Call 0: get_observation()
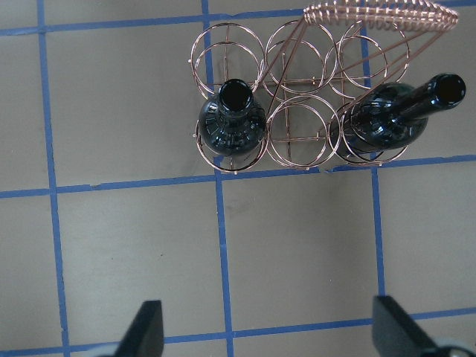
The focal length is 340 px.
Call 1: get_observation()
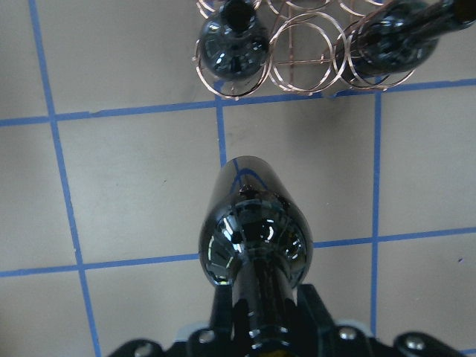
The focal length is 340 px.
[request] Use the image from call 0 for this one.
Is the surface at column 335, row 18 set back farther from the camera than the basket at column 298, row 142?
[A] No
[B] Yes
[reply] [A]
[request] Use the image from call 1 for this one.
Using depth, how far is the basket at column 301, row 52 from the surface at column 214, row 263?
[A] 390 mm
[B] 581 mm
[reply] [A]
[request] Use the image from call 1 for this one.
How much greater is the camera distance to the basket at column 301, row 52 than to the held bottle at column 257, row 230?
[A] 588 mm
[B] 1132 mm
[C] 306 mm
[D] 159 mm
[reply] [C]
